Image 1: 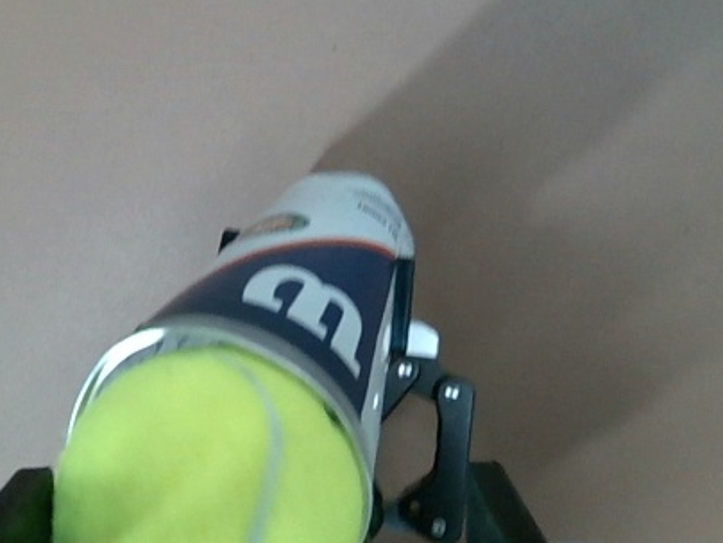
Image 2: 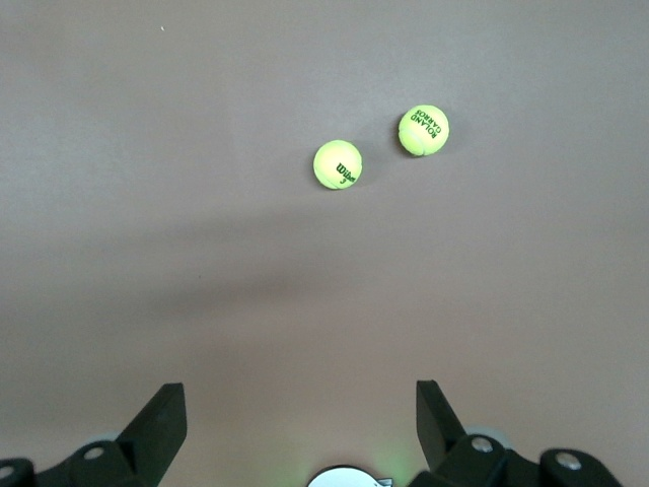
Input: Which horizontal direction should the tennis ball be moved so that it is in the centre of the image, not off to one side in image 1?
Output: Right
